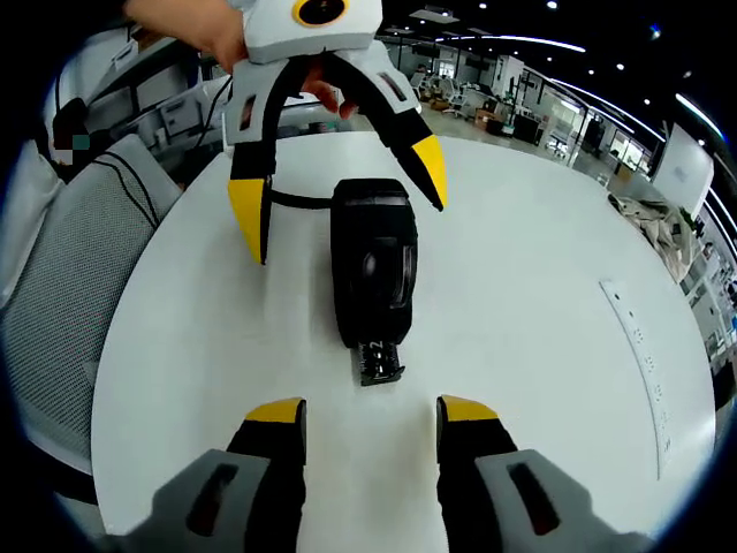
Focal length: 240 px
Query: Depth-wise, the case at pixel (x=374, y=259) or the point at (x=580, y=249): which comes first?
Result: It looks like the case at pixel (x=374, y=259) is nearer.
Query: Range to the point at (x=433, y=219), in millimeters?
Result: Around 250 millimeters.
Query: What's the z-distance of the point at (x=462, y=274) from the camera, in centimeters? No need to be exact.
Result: 20 centimeters or so.
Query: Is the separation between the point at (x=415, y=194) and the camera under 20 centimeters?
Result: nope
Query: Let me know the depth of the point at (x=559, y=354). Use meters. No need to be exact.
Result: About 0.15 meters from the camera.
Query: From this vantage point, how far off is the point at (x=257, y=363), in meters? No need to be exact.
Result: The depth is 0.14 meters.
